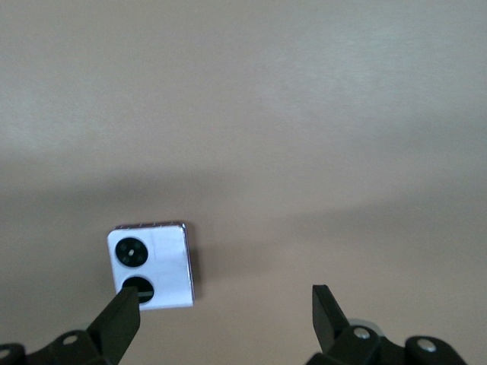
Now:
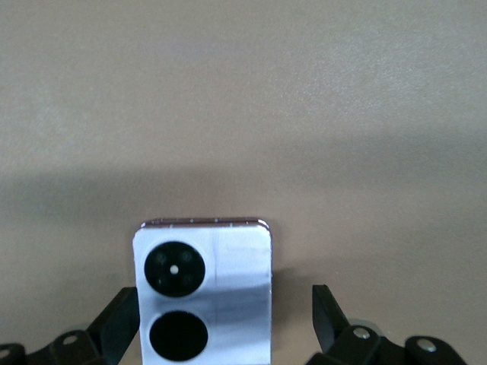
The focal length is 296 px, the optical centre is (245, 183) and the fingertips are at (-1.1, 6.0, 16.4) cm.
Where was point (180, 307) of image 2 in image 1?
[137, 273]
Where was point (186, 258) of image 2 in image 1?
[137, 246]
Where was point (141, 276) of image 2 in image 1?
[113, 257]
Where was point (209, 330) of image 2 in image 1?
[154, 285]
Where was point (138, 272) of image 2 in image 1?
[111, 255]
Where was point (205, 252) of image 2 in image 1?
[147, 242]
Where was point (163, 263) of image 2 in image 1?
[125, 249]
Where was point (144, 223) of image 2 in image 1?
[115, 227]
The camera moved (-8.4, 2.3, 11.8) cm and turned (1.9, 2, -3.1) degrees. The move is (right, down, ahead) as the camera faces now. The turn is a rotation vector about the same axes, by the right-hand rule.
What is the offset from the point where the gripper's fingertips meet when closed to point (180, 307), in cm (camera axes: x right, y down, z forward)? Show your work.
Same point in image 1: (137, 273)
Lens distortion: small
With the camera's turn undone = (137, 273) rotated by (-1.9, -2, 3.1) degrees = (119, 279)
Parallax in x = 119 - 180 = -61 px
Pixels from centre = 119 - 245 = -126 px
Depth = (focal length * move right - pixels from centre * move ahead) / parallax = (296 * (-8.4) - (-126) * 11.8) / (-61) = (-2486.4 - (-1486.8)) / (-61) = -999.6 / (-61) = 16.4 cm
Right of the camera = (x - centre x) * depth / focal length = (180 - 245) * 16.4 / 296 = -3.6 cm
Down from the camera = (y - centre y) * depth / focal length = (307 - 183) * 16.4 / 296 = 6.9 cm
From the fingertips = (right, down, depth) - fingertips = (-3.6, 6.9, 16.4) - (-1.1, 6.0, 16.4) = (-2.5, 0.9, 0.0) cm
If I closed now, would that point be between the fingertips? maybe
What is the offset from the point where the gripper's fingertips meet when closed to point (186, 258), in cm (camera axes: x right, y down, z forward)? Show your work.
Same point in image 1: (137, 246)
Lens distortion: small
With the camera's turn undone = (137, 246) rotated by (-1.9, -2, 3.1) degrees = (121, 251)
Parallax in x = 121 - 186 = -65 px
Pixels from centre = 121 - 245 = -124 px
Depth = (focal length * move right - pixels from centre * move ahead) / parallax = (296 * (-8.4) - (-124) * 11.8) / (-65) = (-2486.4 - (-1463.2)) / (-65) = -1023.2 / (-65) = 15.7 cm
Right of the camera = (x - centre x) * depth / focal length = (186 - 245) * 15.7 / 296 = -3.1 cm
Down from the camera = (y - centre y) * depth / focal length = (258 - 183) * 15.7 / 296 = 4.0 cm
From the fingertips = (right, down, depth) - fingertips = (-3.1, 4.0, 15.7) - (-1.1, 6.0, 16.4) = (-2.0, -2.0, -0.7) cm
If I closed now, would that point be between the fingertips? no
